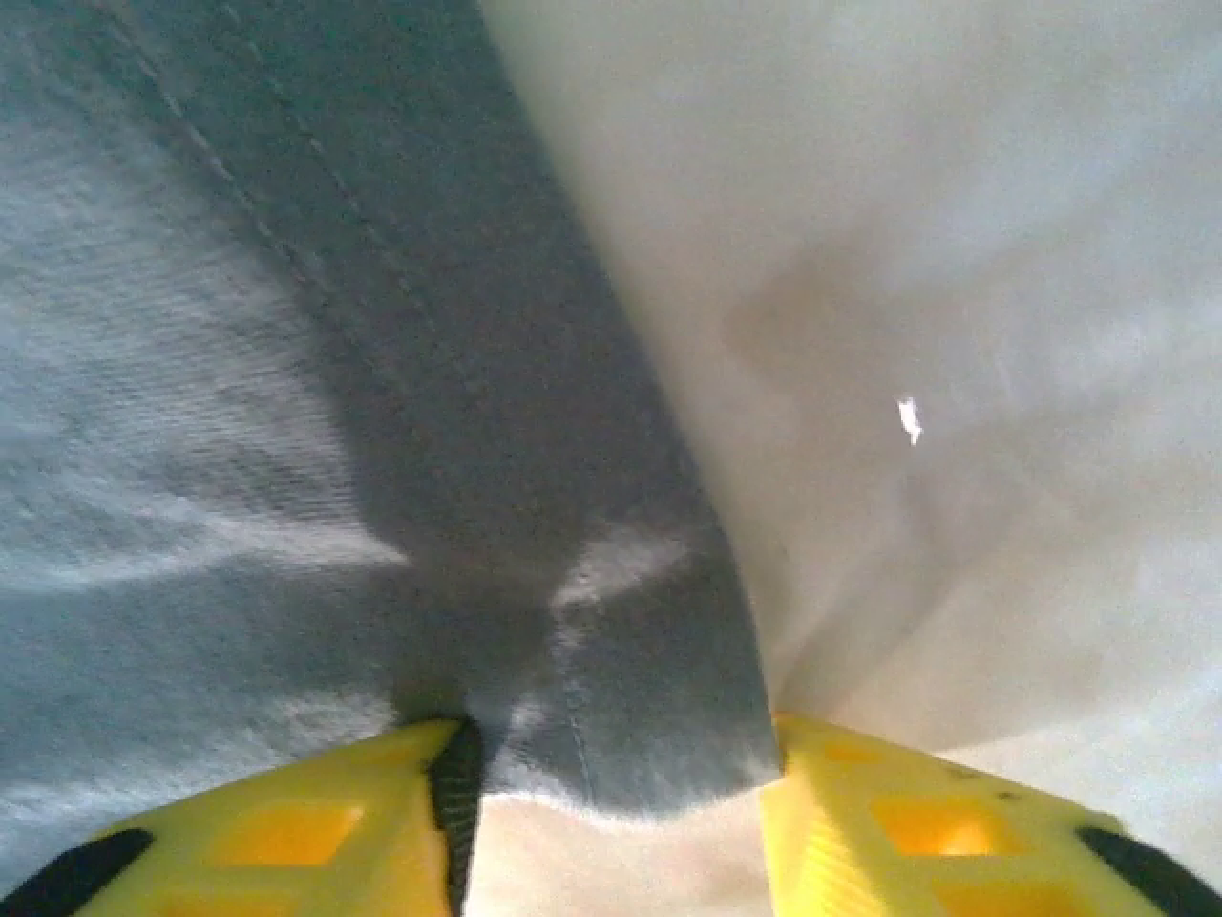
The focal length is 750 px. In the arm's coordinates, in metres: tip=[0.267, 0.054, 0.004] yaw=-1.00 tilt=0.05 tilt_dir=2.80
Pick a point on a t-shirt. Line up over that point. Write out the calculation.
T-shirt: at (230, 383)
Where the gripper would land: (616, 750)
Gap right in the picture ~ -0.034 m
Gap up in the picture ~ 0.050 m
Picture right, in the arm's axes = (cos(yaw), sin(yaw)) = (cos(-1.00), sin(-1.00)) = (0.540, -0.841)
Picture up, in the arm's axes = (-sin(yaw), cos(yaw)) = (0.841, 0.540)
Move = gap right * picture right + gap up * picture up = -0.034 * (0.540, -0.841) + 0.050 * (0.841, 0.540) = (0.024, 0.056) m
Target = tip + move = (0.267, 0.054) + (0.024, 0.056) = (0.291, 0.110) m
Distance to move = sqrt(0.024**2 + 0.056**2) = 0.061 m
Lined up before moving (within 0.02 m)? 0.061 >= 0.02, so no
